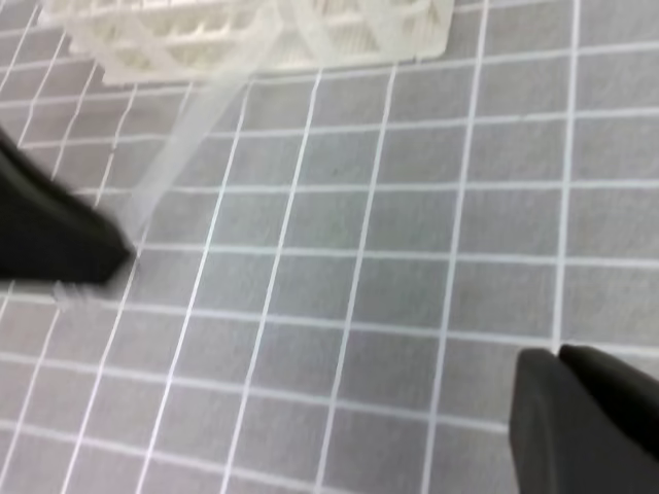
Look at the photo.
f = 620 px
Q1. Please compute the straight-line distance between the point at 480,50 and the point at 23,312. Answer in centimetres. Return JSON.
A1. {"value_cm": 31.3}

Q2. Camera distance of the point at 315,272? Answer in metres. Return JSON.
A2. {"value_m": 0.327}

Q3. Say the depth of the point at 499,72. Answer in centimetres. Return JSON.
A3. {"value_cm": 33.1}

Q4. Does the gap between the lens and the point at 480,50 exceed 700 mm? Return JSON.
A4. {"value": false}

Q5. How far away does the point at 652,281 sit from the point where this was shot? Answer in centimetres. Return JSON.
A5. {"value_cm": 26.3}

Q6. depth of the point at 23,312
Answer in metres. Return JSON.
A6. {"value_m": 0.395}

